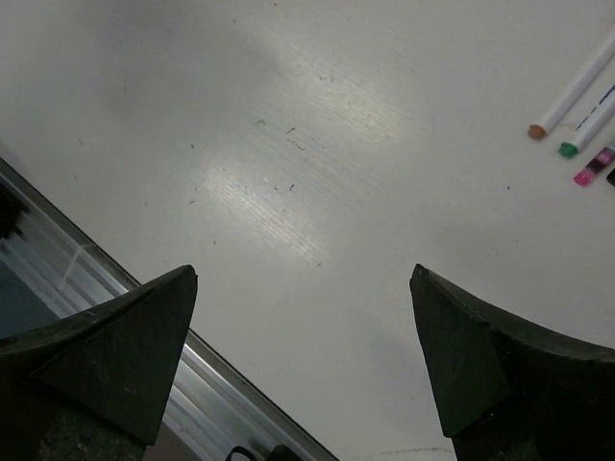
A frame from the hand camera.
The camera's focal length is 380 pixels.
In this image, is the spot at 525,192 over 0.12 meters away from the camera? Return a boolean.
true
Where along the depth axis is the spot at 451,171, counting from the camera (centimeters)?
approx. 30.4 centimeters
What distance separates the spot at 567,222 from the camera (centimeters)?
approx. 27.9 centimeters
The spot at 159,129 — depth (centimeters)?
approx. 39.0 centimeters
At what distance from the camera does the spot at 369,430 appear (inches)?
approx. 13.1 inches
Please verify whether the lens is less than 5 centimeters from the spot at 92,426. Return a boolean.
false
